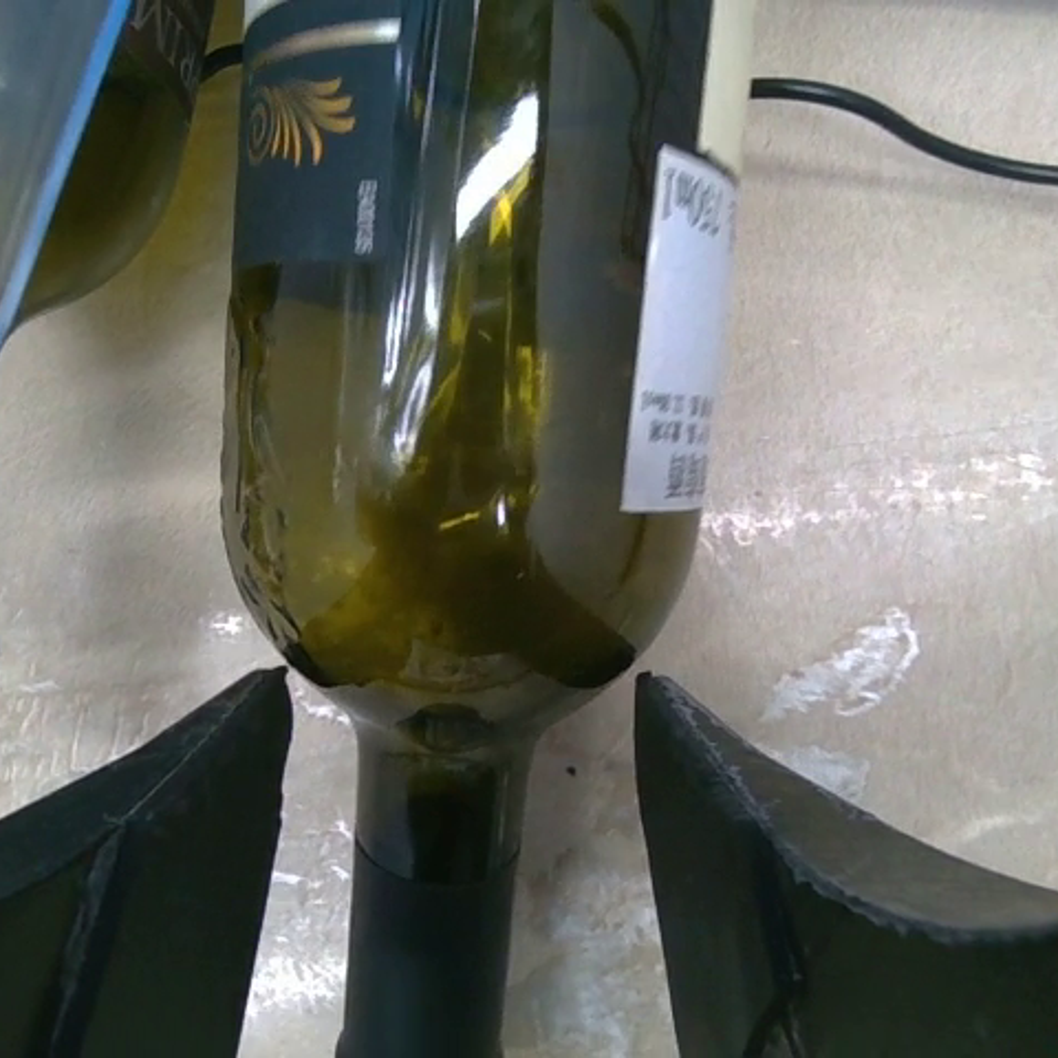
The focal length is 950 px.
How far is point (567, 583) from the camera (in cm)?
11.1
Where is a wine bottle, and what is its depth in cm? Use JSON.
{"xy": [479, 276], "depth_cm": 10.4}
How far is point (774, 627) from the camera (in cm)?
18.2
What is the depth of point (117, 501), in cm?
20.0
